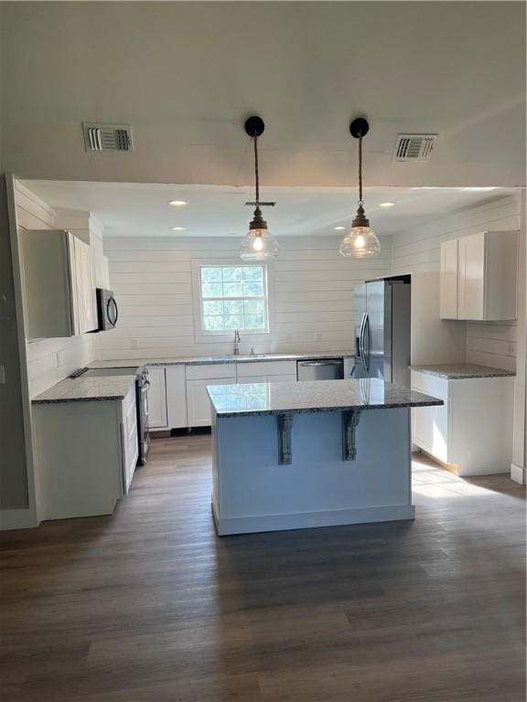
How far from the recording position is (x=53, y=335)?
10.8ft

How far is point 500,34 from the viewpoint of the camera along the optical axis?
2.43 metres

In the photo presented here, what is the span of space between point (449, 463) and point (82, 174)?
12.3ft

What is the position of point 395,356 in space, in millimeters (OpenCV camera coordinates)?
(1360, 61, 4730)

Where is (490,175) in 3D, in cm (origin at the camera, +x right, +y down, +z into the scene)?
(166, -129, 336)

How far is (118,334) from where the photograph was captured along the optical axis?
5.94m

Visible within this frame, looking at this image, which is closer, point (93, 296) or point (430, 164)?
point (430, 164)

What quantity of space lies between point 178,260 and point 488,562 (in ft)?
15.7

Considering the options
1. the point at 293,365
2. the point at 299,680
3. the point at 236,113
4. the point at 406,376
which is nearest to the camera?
the point at 299,680

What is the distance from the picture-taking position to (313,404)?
280cm

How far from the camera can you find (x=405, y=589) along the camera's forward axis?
2.45 m

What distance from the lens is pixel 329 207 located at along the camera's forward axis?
14.4ft

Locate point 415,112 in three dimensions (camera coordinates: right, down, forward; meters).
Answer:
(0.94, -1.48, 2.85)

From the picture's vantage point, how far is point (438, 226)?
5062 millimetres

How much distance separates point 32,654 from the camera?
6.81 feet

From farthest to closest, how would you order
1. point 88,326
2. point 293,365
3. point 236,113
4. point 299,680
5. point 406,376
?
point 293,365, point 406,376, point 88,326, point 236,113, point 299,680

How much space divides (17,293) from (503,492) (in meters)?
3.97

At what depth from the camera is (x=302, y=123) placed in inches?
113

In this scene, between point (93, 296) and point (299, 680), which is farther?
point (93, 296)

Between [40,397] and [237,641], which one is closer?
[237,641]

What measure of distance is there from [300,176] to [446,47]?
1105 mm

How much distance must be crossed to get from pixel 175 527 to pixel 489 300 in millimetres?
3136

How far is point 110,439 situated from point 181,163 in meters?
2.04
